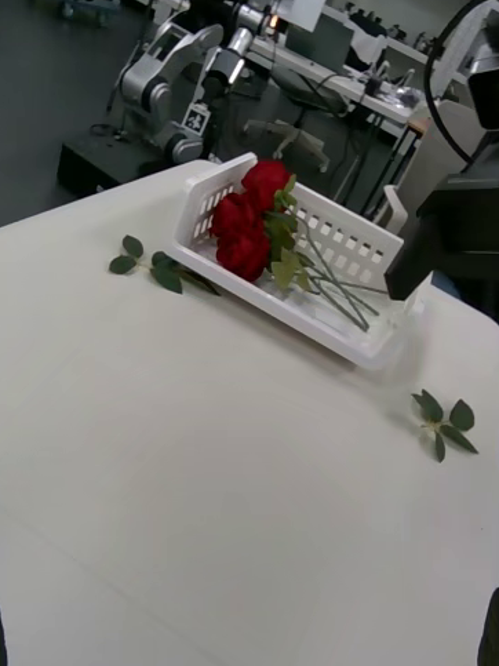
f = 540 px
Which lies at a shorter distance from the camera: pixel column 467, row 262 or pixel column 330, row 94? Answer in JSON. Answer: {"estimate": "pixel column 467, row 262"}
In three-dimensional space, how far apart are pixel column 428, row 444 and pixel column 467, row 262? Use millimetres. A rough figure will do. Answer in JSON. Answer: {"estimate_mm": 416}
How far does pixel column 352, row 195 lie from the point of view of this shot? Use millimetres. A rough figure will do. Answer in JSON. Answer: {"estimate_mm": 3828}
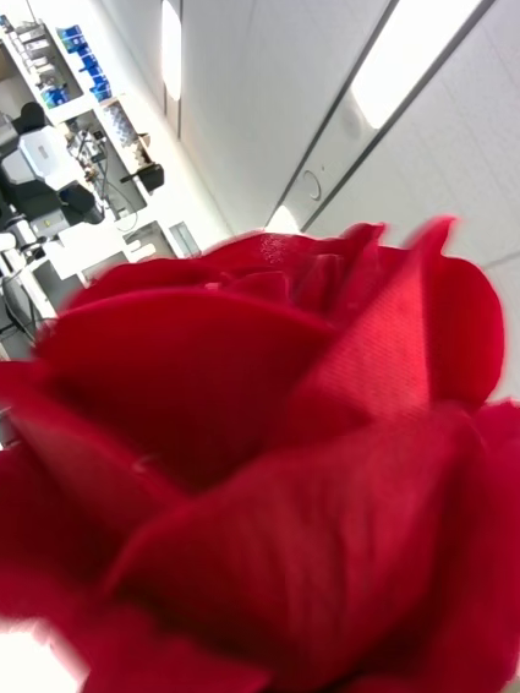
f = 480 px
Which lies at a shorter distance from the camera: pixel column 383, row 151 or pixel column 11, row 4? Answer in JSON. Answer: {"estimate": "pixel column 383, row 151"}
In three-dimensional space, how far apart are pixel column 185, row 42 and pixel column 486, row 143? Use millimetres. A rough figure will do. Answer in JSON. Answer: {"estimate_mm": 3431}
How far does pixel column 486, row 143 lie from the point of view of this shot? Use millimetres. A rough figure will do. Answer in JSON. Answer: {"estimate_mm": 2144}
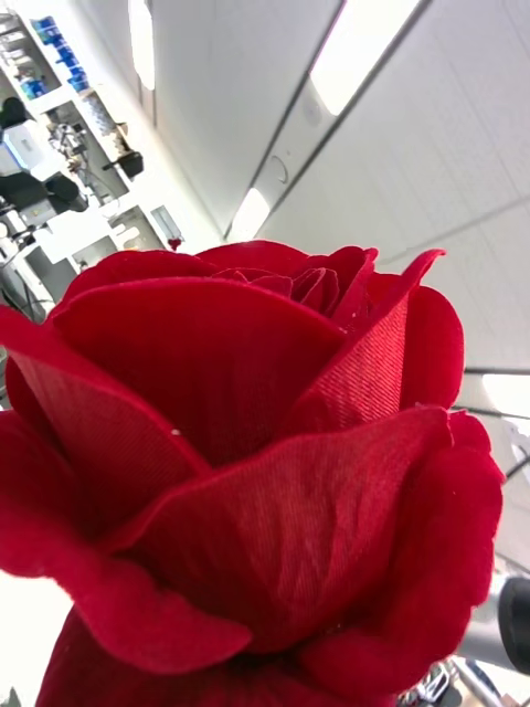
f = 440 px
Which lies at a shorter distance from the camera: pixel column 467, row 252 or pixel column 412, row 81? Answer in JSON. Answer: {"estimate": "pixel column 412, row 81"}
In three-dimensional space, how far apart are pixel column 248, row 87 and pixel column 73, row 115? Use millimetres. A rough figure will do. Answer in JSON. Answer: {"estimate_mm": 3097}
How far does pixel column 195, row 91 lie from the point of view of this shot? Use millimetres. A rough figure will do. Answer in JSON. Answer: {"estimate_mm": 4136}
